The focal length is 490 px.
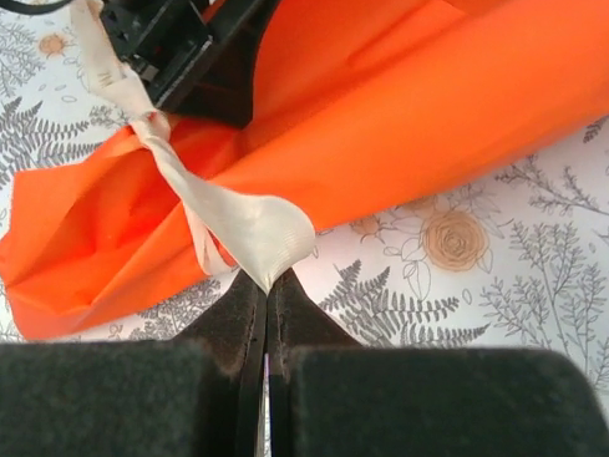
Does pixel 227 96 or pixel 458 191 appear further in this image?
pixel 458 191

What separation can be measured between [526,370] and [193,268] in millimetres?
261

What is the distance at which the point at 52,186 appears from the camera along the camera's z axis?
0.778ft

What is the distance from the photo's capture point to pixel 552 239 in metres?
0.317

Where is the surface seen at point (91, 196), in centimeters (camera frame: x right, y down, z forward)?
(-10.9, -1.7, 24.4)

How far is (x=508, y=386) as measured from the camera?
0.034 metres

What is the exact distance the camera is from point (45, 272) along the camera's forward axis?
0.262 m

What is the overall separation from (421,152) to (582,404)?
0.194 meters

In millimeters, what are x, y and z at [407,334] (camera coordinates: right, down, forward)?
(62, 64, 306)

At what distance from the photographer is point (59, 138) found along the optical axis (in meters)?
0.353

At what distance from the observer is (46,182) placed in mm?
237

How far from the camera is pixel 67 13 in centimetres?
38.4

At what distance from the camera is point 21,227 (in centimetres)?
23.9

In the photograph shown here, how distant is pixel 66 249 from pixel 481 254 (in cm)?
24.7

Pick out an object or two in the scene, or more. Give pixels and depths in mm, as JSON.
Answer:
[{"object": "ribbon", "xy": [245, 228], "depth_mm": 131}]

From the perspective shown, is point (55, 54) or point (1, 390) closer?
point (1, 390)

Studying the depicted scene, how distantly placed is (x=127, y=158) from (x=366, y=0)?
0.182 metres
